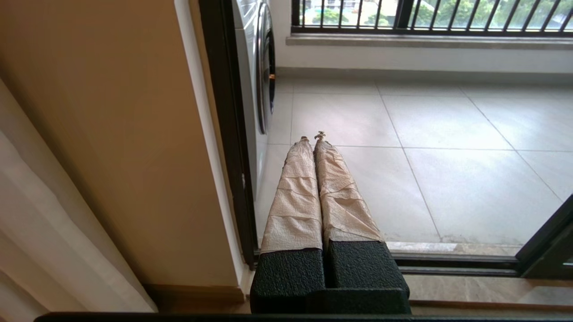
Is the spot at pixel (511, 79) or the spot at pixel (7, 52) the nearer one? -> The spot at pixel (7, 52).
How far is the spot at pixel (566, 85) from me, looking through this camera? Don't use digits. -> One hundred ninety-three centimetres.
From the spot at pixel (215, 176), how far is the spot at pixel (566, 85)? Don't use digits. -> Two hundred fifty centimetres.
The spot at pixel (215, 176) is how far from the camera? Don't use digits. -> Sixty centimetres.
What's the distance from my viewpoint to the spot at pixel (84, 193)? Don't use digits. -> Sixty-three centimetres.
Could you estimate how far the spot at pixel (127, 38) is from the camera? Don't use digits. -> Forty centimetres.
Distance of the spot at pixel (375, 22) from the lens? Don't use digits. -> Two hundred three centimetres.
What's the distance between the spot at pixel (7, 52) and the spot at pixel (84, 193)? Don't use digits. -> Thirty-one centimetres.
